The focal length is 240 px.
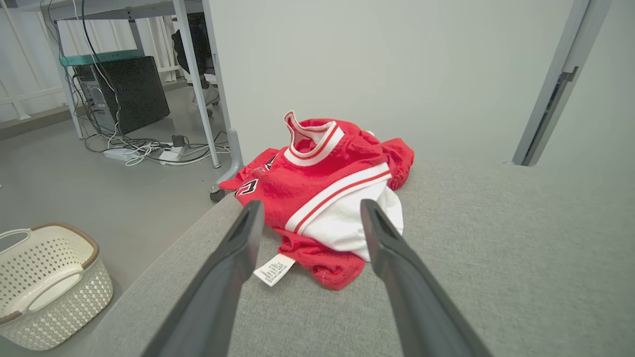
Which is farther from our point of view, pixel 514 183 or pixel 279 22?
pixel 279 22

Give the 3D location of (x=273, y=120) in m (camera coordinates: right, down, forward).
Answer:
(-0.172, -0.262, 0.923)

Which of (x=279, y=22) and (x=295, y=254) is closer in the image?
(x=295, y=254)

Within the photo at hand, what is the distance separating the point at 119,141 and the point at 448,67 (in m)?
1.968

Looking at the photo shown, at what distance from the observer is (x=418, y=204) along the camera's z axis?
29.8 centimetres

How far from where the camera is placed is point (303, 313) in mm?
188

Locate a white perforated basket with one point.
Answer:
(44,282)

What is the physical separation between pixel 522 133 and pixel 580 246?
576 mm

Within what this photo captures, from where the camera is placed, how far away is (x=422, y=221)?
270 millimetres

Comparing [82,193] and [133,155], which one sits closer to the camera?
[82,193]

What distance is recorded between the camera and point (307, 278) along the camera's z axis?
0.214 metres

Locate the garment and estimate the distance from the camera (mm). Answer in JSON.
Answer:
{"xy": [322, 193], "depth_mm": 225}

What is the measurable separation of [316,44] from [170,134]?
1463 millimetres

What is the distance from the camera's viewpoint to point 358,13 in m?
0.648

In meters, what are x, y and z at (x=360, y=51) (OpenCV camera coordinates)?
(0.122, -0.400, 0.695)

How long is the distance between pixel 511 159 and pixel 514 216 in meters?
0.565

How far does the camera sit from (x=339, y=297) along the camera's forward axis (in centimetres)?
19.9

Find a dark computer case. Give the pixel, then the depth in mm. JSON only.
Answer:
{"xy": [124, 91], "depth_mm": 1623}

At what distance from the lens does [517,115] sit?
64.6 centimetres

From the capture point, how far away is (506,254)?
22.6cm
